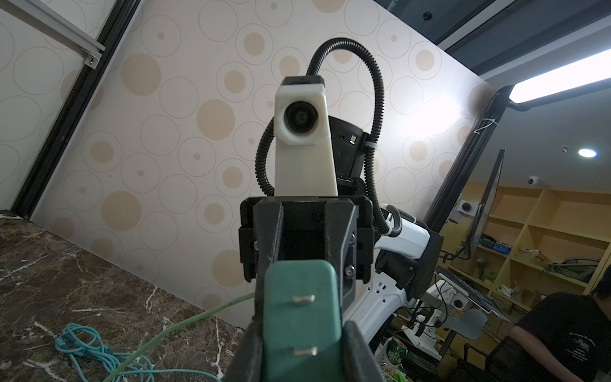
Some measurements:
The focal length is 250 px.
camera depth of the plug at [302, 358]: 0.084 meters
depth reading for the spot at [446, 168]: 0.797 meters
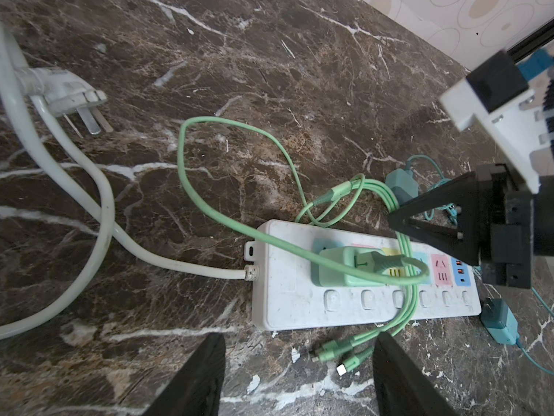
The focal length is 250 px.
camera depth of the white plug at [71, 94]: 0.165 meters
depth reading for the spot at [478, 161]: 0.484 meters
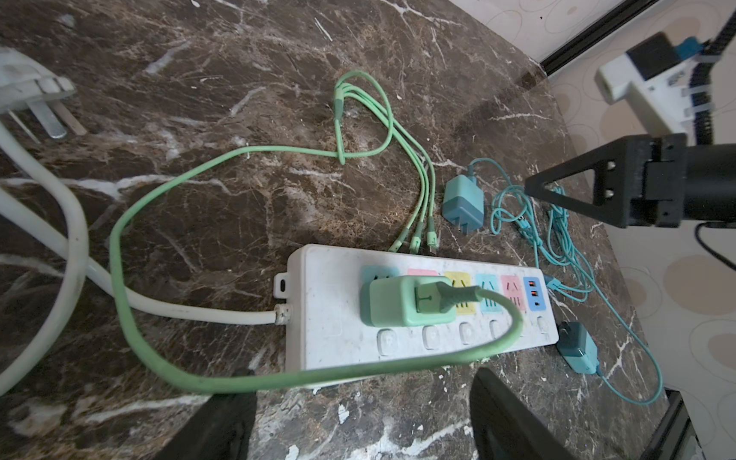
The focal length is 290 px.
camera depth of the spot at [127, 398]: 0.139 meters
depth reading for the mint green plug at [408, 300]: 0.157 meters
